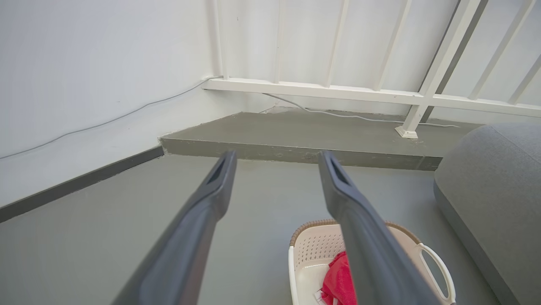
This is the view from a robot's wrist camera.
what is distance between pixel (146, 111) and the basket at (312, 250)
656 mm
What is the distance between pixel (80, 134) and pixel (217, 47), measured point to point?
508 mm
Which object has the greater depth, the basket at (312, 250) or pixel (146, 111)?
pixel (146, 111)
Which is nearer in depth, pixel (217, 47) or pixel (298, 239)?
pixel (298, 239)
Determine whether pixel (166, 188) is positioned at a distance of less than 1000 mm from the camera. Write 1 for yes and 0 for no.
1
